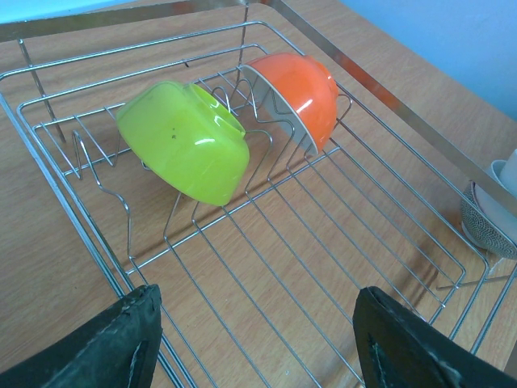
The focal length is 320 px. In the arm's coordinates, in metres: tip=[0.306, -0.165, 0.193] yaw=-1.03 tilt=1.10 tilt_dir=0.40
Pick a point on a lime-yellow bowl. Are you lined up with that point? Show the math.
Lime-yellow bowl: at (187, 137)
Going straight down, the gripper lands at: (197, 373)
Error right in the image ≈ -0.034 m
Error up in the image ≈ 0.126 m
Image right, in the arm's axes = (cos(yaw), sin(yaw)) = (cos(-1.03), sin(-1.03)) = (0.515, -0.857)
Image up, in the arm's axes = (-sin(yaw), cos(yaw)) = (0.857, 0.515)
Move = error right × image right + error up × image up = -0.034 × (0.515, -0.857) + 0.126 × (0.857, 0.515) = (0.090, 0.094) m
Goal = tip + move = (0.306, -0.165) + (0.090, 0.094) = (0.396, -0.071) m
Length of the move = √(0.090² + 0.094²) = 0.130 m
Lined up (within 0.02 m)? 0.130 ≥ 0.02, so no
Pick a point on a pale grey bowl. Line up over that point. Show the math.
Pale grey bowl: at (478, 229)
Going straight down, the gripper lands at: (197, 373)
Error right in the image ≈ 0.301 m
Error up in the image ≈ 0.152 m
Image right, in the arm's axes = (cos(yaw), sin(yaw)) = (cos(-1.03), sin(-1.03)) = (0.515, -0.857)
Image up, in the arm's axes = (-sin(yaw), cos(yaw)) = (0.857, 0.515)
Move = error right × image right + error up × image up = 0.301 × (0.515, -0.857) + 0.152 × (0.857, 0.515) = (0.285, -0.180) m
Goal = tip + move = (0.306, -0.165) + (0.285, -0.180) = (0.591, -0.345) m
Length of the move = √(0.285² + (-0.180)²) = 0.337 m
Lined up to begin with (within 0.02 m)? 0.337 ≥ 0.02, so no
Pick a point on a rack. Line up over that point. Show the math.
Rack: at (327, 225)
Going straight down, the gripper lands at: (197, 373)
Error right in the image ≈ 0.124 m
Error up in the image ≈ 0.147 m
Image right, in the arm's axes = (cos(yaw), sin(yaw)) = (cos(-1.03), sin(-1.03)) = (0.515, -0.857)
Image up, in the arm's axes = (-sin(yaw), cos(yaw)) = (0.857, 0.515)
Move = error right × image right + error up × image up = 0.124 × (0.515, -0.857) + 0.147 × (0.857, 0.515) = (0.190, -0.031) m
Goal = tip + move = (0.306, -0.165) + (0.190, -0.031) = (0.496, -0.196) m
Length of the move = √(0.190² + (-0.031)²) = 0.193 m
Lined up to begin with (within 0.02 m)? 0.193 ≥ 0.02, so no
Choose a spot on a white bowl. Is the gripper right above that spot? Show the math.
White bowl: at (499, 216)
Going straight down, the gripper lands at: (197, 373)
Error right in the image ≈ 0.297 m
Error up in the image ≈ 0.151 m
Image right, in the arm's axes = (cos(yaw), sin(yaw)) = (cos(-1.03), sin(-1.03)) = (0.515, -0.857)
Image up, in the arm's axes = (-sin(yaw), cos(yaw)) = (0.857, 0.515)
Move = error right × image right + error up × image up = 0.297 × (0.515, -0.857) + 0.151 × (0.857, 0.515) = (0.282, -0.177) m
Goal = tip + move = (0.306, -0.165) + (0.282, -0.177) = (0.588, -0.342) m
Length of the move = √(0.282² + (-0.177)²) = 0.333 m
Lined up (within 0.02 m)? 0.333 ≥ 0.02, so no
